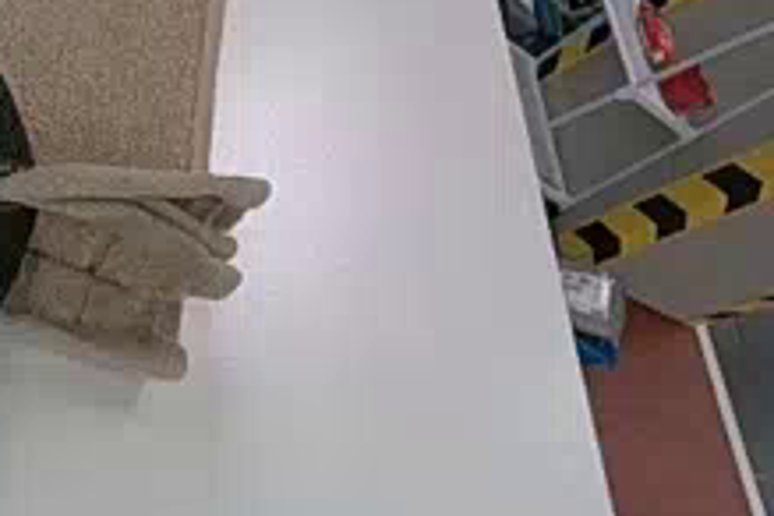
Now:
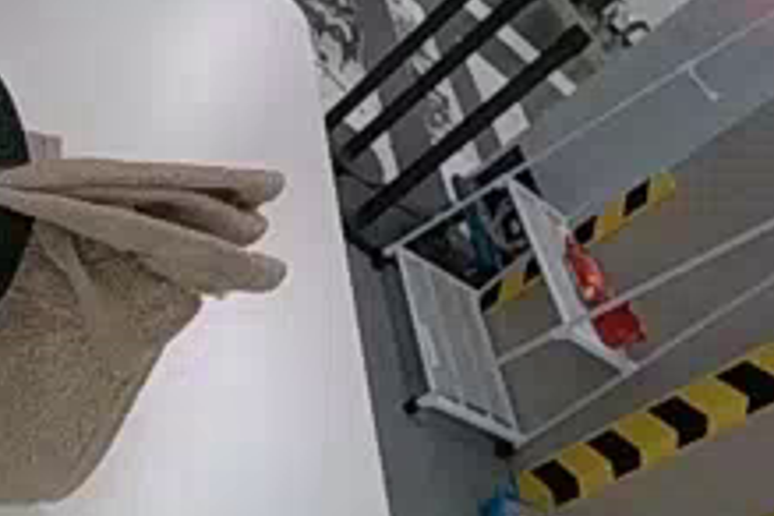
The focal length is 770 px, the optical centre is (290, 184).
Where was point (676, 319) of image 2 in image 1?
[748, 84]
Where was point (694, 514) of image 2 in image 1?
[727, 277]
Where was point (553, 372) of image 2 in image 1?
[611, 133]
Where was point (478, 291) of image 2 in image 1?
[537, 59]
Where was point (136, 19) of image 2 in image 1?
out of view
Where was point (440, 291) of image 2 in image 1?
hidden
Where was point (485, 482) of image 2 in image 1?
hidden
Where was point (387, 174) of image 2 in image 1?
out of view
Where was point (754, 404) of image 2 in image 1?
out of view
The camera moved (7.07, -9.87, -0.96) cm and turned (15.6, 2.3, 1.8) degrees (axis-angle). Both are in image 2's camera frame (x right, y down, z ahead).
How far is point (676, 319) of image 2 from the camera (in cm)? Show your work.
In image 1: (748, 84)
Lens distortion: small
With the camera's turn undone = (748, 84) rotated by (-15.6, -2.3, -1.8) degrees = (707, 281)
Disparity in y = 281 - 319 = -38 px
Pixels from centre = 281 - 184 = 97 px
Depth = (focal length × move down - pixels from centre × move ahead) / disparity = (770 × (-9.87) - 97 × (-0.96)) / (-38) = (-7599.9 - (-93.12)) / (-38) = -7506.78 / (-38) = 197.5 cm
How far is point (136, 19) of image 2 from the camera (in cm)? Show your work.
In image 1: out of view, so can't triangulate
Depth ≈ 63.1 cm
